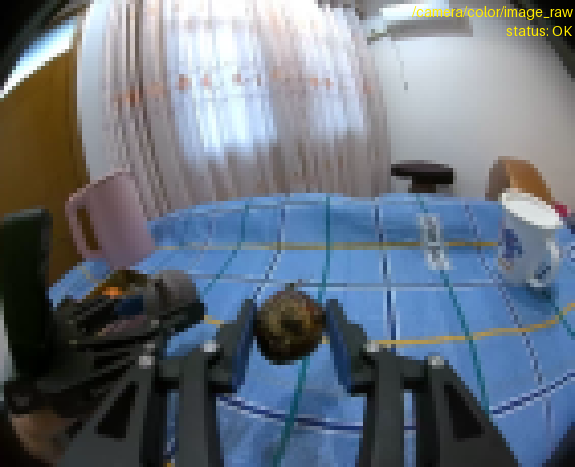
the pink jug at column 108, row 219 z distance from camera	35 centimeters
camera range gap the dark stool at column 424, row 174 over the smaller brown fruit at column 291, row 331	141 centimeters
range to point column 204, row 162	101 centimeters
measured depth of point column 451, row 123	147 centimeters
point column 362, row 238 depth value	30 centimeters
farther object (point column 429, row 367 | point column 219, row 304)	point column 219, row 304
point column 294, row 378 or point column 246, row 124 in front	point column 294, row 378
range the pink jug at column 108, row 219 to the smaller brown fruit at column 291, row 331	48 centimeters
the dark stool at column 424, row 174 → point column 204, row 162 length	164 centimeters
